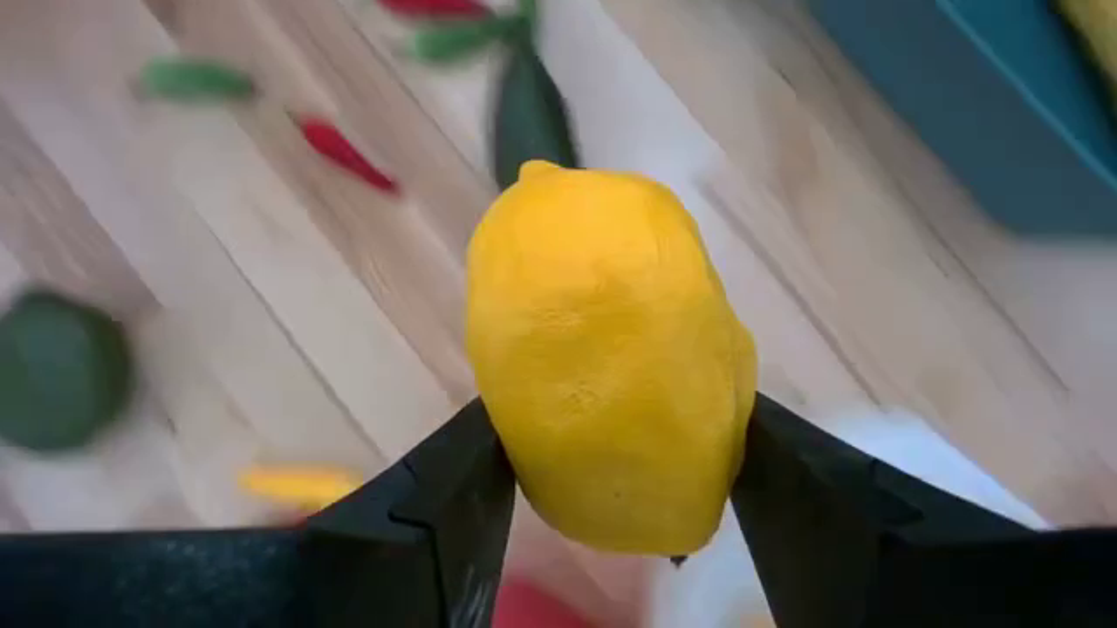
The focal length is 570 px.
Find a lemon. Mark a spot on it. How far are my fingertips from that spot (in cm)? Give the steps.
Where the fingertips would meet: pixel (623, 416), depth ≈ 10.9 cm
Lemon: pixel (608, 356), depth ≈ 8.2 cm
Ahead = object depth − fingertip depth = 8.2 − 10.9 = -2.7 cm
Right of the fingertips ≈ -0.5 cm
Down from the fingertips ≈ -1.3 cm
Straight-line distance = √(ahead² + right² + down²) = √((-2.7)² + (-0.5)² + (-1.3)²) = 3.0 cm
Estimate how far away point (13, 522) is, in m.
0.289
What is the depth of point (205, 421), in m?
0.282
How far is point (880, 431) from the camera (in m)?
0.261
